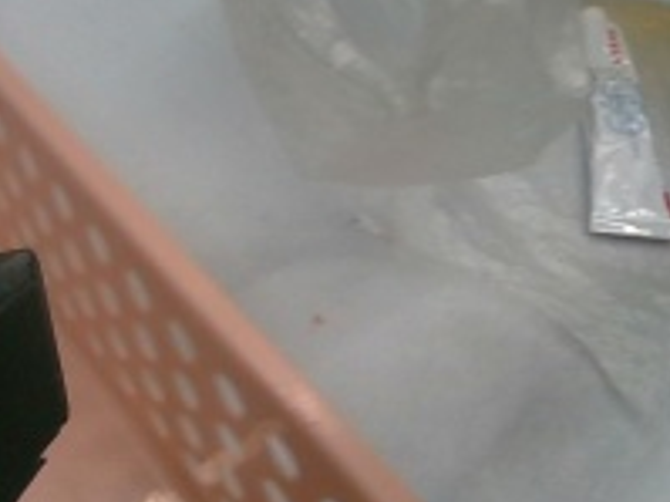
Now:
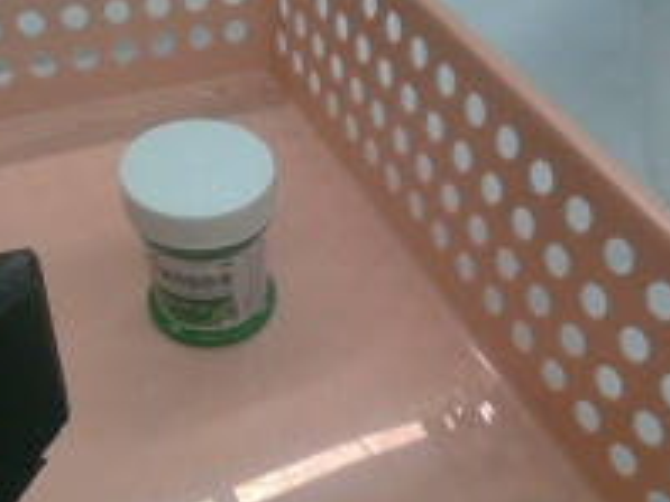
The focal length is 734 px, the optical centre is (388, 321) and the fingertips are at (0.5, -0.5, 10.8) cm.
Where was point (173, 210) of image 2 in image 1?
out of view
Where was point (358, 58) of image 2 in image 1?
out of view
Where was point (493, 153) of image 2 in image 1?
[59, 216]
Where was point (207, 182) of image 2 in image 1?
out of view
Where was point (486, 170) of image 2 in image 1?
[63, 236]
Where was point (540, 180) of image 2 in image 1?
[101, 252]
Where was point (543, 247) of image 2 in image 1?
[132, 329]
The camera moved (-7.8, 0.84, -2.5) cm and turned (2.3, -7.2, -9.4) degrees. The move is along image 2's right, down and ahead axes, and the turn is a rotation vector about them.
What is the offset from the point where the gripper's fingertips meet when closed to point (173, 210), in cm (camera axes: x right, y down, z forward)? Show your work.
Match in image 1: out of view, so can't triangulate
Depth by eye: about 18.1 cm
Right of the camera = (x - centre x) * depth / focal length = (173 - 388) * 18.1 / 734 = -5.3 cm
Down from the camera = (y - centre y) * depth / focal length = (210 - 321) * 18.1 / 734 = -2.7 cm
Offset = (right, down, depth) - fingertips = (-5.3, -2.7, 18.1) - (0.5, -0.5, 10.8) = (-5.8, -2.2, 7.3) cm
Between the fingers? no
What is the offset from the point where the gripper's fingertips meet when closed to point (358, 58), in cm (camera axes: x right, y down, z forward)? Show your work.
Match in image 1: out of view, so can't triangulate
Depth by eye: about 24.4 cm
Right of the camera = (x - centre x) * depth / focal length = (358 - 388) * 24.4 / 734 = -1.0 cm
Down from the camera = (y - centre y) * depth / focal length = (58 - 321) * 24.4 / 734 = -8.7 cm
Offset = (right, down, depth) - fingertips = (-1.0, -8.7, 24.4) - (0.5, -0.5, 10.8) = (-1.5, -8.2, 13.6) cm
Between the fingers? no
